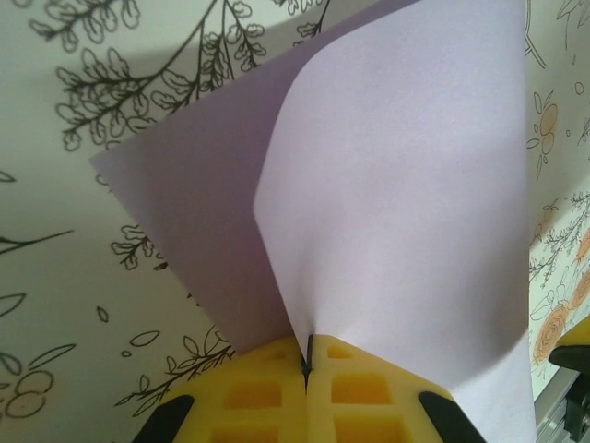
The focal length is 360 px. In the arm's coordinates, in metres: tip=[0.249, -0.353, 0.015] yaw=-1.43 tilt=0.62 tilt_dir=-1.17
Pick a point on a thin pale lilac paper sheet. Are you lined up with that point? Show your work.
Thin pale lilac paper sheet: pixel (392, 196)
Going straight down, the gripper lands at: (305, 353)
Gap right in the image ≈ 0.027 m
Gap up in the image ≈ 0.039 m
Image right, in the arm's axes = (cos(yaw), sin(yaw)) = (cos(-1.43), sin(-1.43)) = (0.140, -0.990)
Image up, in the arm's axes = (-sin(yaw), cos(yaw)) = (0.990, 0.140)
Move = gap right × image right + gap up × image up = 0.027 × (0.140, -0.990) + 0.039 × (0.990, 0.140) = (0.042, -0.021) m
Target = tip + move = (0.249, -0.353) + (0.042, -0.021) = (0.291, -0.374) m
Distance to move = √(0.042² + (-0.021)²) = 0.047 m
Lined up (within 0.02 m)? 0.047 ≥ 0.02, so no
